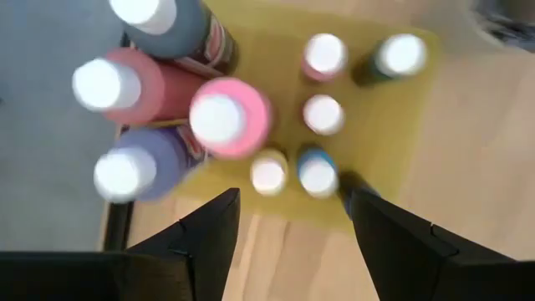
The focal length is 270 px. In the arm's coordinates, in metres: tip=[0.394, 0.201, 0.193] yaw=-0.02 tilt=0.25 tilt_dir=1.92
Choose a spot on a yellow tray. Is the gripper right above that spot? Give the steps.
Yellow tray: pixel (272, 29)
Spot straight below the gripper: (296, 150)
Gap right in the picture ≈ -0.027 m
Gap up in the picture ≈ 0.130 m
Picture right, in the arm's axes = (cos(yaw), sin(yaw)) = (cos(-0.02), sin(-0.02)) = (1.000, -0.020)
Picture up, in the arm's axes = (-sin(yaw), cos(yaw)) = (0.020, 1.000)
Move = gap right * picture right + gap up * picture up = -0.027 * (1.000, -0.020) + 0.130 * (0.020, 1.000) = (-0.024, 0.131) m
New position = tip + move = (0.394, 0.201) + (-0.024, 0.131) = (0.370, 0.332) m
Length of the move = sqrt((-0.024)^2 + 0.131^2) = 0.133 m
Lined up (within 0.02 m)? 0.133 >= 0.02, so no
